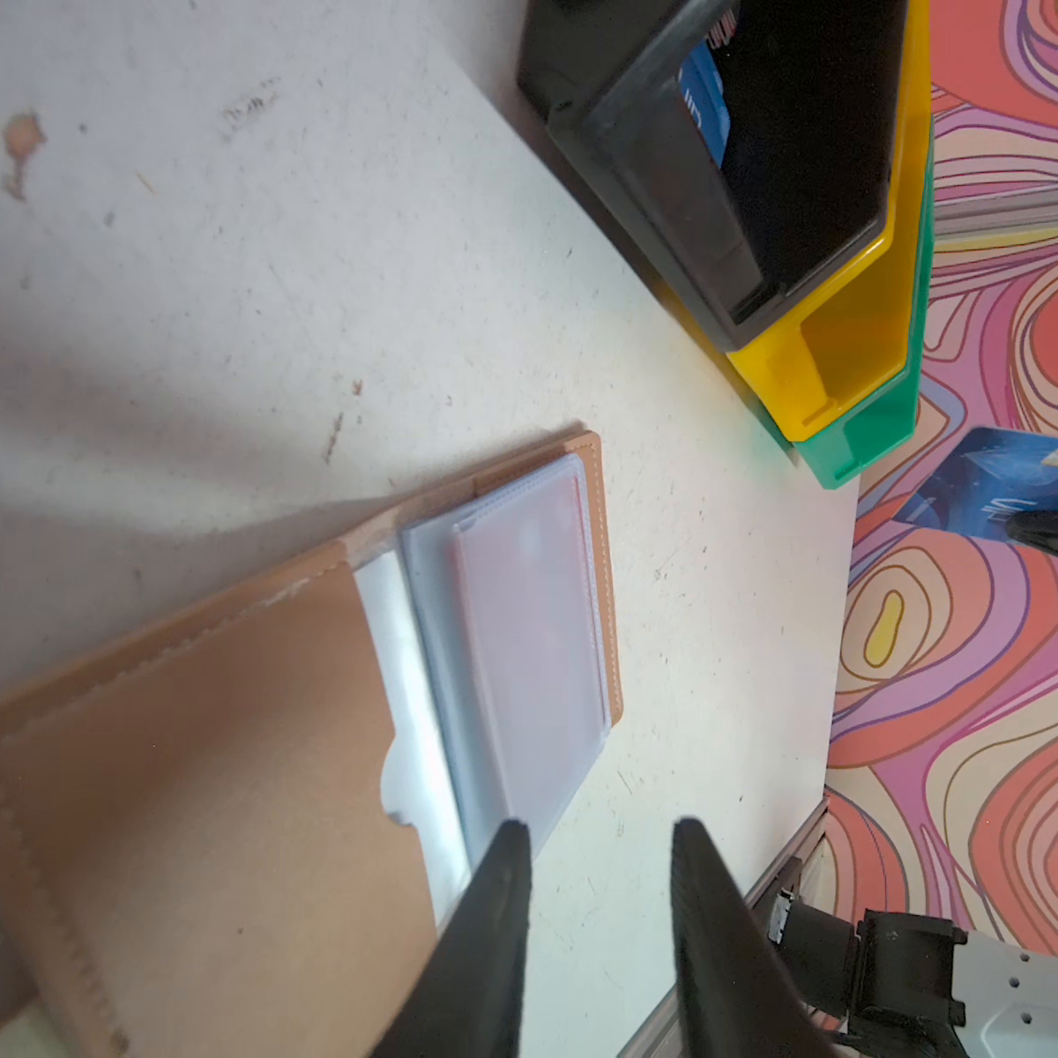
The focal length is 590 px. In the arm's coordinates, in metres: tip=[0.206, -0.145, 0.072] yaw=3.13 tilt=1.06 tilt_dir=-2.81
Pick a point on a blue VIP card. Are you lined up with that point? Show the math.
Blue VIP card: pixel (1010, 472)
Going straight down, the gripper lands at: (367, 762)
Error right in the image ≈ 0.159 m
Error up in the image ≈ 0.048 m
Image right, in the arm's axes = (cos(yaw), sin(yaw)) = (cos(3.13), sin(3.13)) = (-1.000, 0.012)
Image up, in the arm's axes = (-sin(yaw), cos(yaw)) = (-0.012, -1.000)
Move = error right × image right + error up × image up = 0.159 × (-1.000, 0.012) + 0.048 × (-0.012, -1.000) = (-0.160, -0.046) m
Goal = tip + move = (0.206, -0.145) + (-0.160, -0.046) = (0.046, -0.191) m
Length of the move = √((-0.160)² + (-0.046)²) = 0.166 m
Lined up (within 0.02 m)? 0.166 ≥ 0.02, so no
